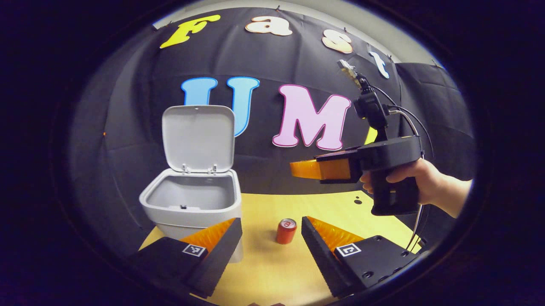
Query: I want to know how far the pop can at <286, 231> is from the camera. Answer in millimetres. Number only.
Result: 370
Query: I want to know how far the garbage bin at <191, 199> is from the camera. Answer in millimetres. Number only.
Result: 389
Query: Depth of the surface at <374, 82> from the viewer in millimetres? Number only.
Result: 517
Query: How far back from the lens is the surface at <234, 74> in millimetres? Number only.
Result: 446
